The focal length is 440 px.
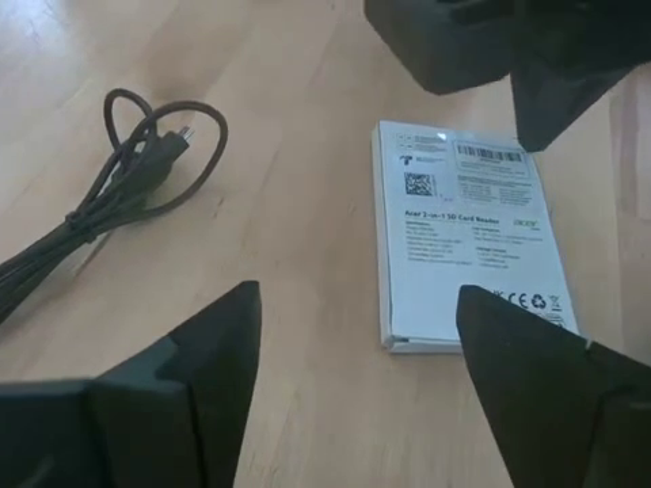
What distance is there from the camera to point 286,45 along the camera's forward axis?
26.7 cm

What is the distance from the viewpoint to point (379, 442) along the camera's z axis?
167 millimetres

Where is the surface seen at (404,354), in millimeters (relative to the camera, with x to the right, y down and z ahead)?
(33, 46, 186)

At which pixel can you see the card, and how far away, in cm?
(467, 232), 20.2 cm

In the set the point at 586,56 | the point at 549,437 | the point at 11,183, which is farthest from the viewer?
the point at 11,183

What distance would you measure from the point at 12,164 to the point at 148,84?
77 mm

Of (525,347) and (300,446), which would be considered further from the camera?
(300,446)

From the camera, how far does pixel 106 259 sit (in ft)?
0.604

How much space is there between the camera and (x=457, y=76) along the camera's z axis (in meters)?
0.138

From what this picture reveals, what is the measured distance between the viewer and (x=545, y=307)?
0.190 meters

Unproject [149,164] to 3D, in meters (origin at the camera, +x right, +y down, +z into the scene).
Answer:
(-0.073, -0.033, 0.182)

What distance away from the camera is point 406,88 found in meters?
0.265

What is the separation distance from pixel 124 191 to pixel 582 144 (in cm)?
25.8

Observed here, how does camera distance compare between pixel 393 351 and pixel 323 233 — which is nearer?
pixel 393 351

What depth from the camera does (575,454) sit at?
6.3 centimetres

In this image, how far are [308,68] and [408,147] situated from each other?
0.085 metres

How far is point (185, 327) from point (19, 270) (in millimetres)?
114

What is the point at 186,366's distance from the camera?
2.58 inches
